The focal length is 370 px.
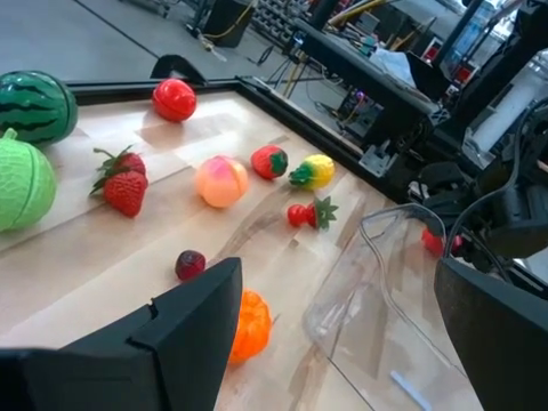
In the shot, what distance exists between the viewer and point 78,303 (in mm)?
239

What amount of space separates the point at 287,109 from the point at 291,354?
0.57 meters

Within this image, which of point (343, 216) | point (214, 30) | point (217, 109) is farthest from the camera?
point (214, 30)

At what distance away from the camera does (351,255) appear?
1.445 ft

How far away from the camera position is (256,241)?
375 mm

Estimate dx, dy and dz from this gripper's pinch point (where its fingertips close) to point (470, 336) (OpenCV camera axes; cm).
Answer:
(2.7, 1.1, -2.4)

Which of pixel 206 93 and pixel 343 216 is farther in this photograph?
pixel 206 93

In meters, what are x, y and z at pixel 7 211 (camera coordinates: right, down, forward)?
(-0.160, 0.004, 0.236)

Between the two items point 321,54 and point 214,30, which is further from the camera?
point 214,30

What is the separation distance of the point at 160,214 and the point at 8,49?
94.31 inches

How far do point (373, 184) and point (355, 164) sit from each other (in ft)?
0.17

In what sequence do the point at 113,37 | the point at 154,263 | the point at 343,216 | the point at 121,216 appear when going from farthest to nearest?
the point at 113,37 → the point at 343,216 → the point at 121,216 → the point at 154,263

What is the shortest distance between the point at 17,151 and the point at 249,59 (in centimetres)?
378.9

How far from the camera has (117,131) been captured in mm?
412

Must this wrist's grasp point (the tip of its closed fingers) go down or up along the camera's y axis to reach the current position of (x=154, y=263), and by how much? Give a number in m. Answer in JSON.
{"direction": "down", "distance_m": 0.024}

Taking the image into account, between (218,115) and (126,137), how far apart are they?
19.8 centimetres

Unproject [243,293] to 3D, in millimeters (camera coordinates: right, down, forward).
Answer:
(-21, 62, 261)

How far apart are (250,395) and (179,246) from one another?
136 millimetres

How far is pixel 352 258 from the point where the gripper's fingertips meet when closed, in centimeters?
34.0

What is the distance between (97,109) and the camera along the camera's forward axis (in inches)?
16.98

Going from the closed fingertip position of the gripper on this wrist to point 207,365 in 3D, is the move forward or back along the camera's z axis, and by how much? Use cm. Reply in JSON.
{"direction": "back", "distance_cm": 2.8}

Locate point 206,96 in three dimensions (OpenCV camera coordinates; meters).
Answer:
(-0.111, -0.180, 0.625)

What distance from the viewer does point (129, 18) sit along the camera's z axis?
3.46 meters

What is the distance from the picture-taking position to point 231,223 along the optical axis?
1.244ft

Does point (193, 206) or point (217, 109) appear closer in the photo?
point (193, 206)

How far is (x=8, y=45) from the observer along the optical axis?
2179 mm

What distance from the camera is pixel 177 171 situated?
40.7cm
